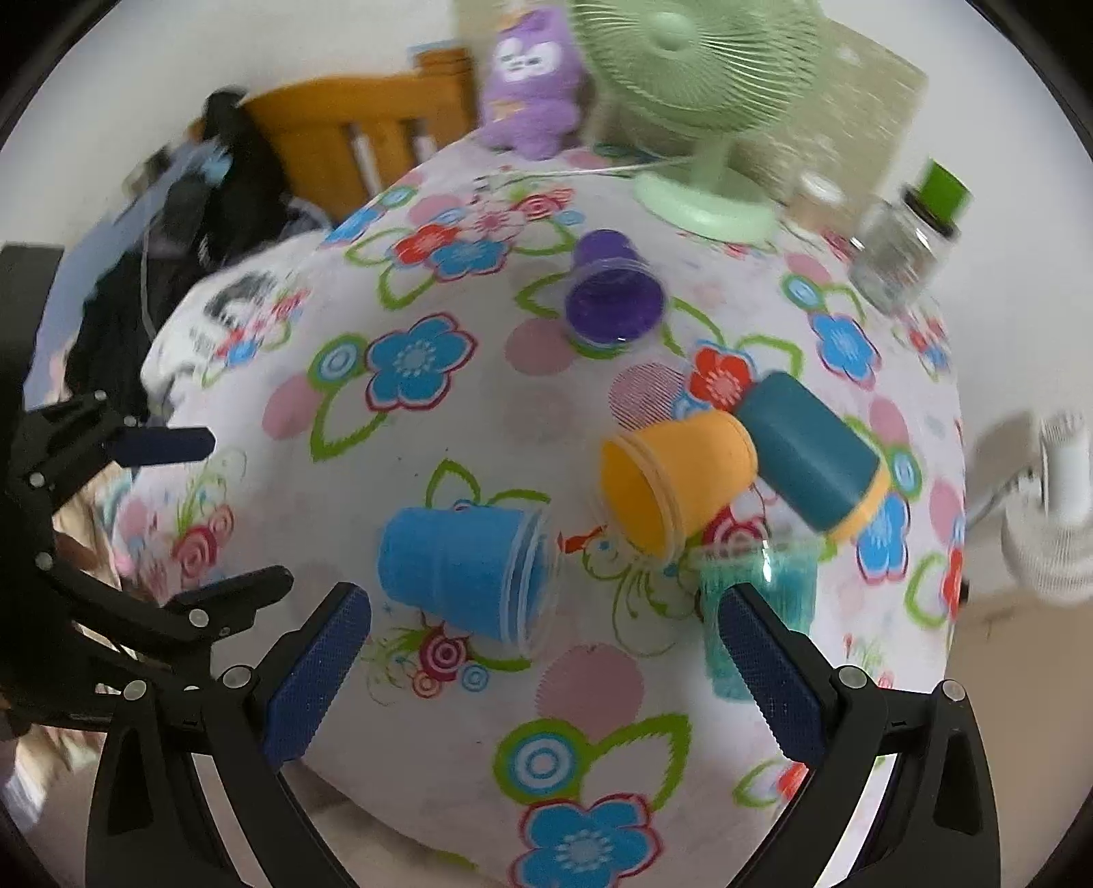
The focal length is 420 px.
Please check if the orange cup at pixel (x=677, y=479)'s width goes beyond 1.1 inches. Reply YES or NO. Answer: YES
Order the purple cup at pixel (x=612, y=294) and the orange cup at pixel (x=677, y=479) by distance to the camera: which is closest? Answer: orange cup
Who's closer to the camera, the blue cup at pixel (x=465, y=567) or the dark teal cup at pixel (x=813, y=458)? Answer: blue cup
